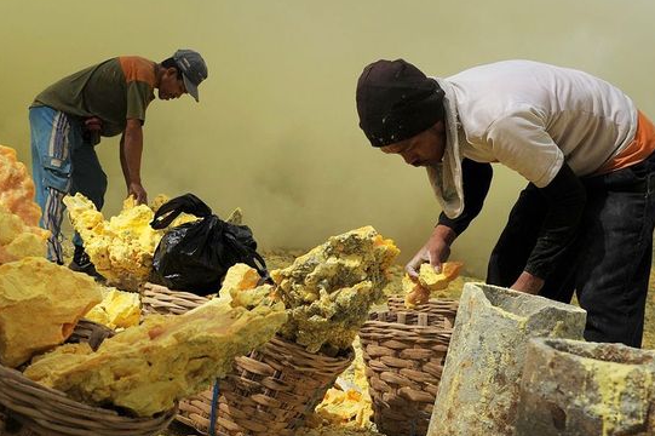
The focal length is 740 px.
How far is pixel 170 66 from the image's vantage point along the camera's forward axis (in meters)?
5.27

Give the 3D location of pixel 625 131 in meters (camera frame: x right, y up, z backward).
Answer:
(1.13, 0.33, -2.84)

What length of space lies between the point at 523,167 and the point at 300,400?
44.7 inches

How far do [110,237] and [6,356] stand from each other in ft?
7.08

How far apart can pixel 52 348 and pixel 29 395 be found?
36 centimetres

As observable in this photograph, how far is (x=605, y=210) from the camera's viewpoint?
2.82 m

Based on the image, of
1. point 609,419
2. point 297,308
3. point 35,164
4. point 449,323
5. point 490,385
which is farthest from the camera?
point 35,164

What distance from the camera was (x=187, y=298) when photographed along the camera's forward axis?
107 inches

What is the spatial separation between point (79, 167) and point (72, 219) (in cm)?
125

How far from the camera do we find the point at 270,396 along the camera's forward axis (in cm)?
261

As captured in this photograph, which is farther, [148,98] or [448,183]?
[148,98]

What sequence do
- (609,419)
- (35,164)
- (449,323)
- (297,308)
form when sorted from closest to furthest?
(609,419) < (297,308) < (449,323) < (35,164)

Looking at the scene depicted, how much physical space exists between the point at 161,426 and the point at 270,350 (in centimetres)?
103

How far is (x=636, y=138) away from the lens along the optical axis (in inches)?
113

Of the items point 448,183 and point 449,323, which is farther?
point 449,323

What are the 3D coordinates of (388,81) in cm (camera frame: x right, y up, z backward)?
(21, 47, -255)

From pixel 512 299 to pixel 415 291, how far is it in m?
1.35

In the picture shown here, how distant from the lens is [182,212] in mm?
3584

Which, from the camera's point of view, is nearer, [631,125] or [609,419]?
[609,419]

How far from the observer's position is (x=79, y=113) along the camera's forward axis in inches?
200

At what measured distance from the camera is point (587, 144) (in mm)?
2809

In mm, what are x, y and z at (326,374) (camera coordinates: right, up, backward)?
(-5, -561, -2657)

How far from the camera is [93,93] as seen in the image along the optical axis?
5.11m
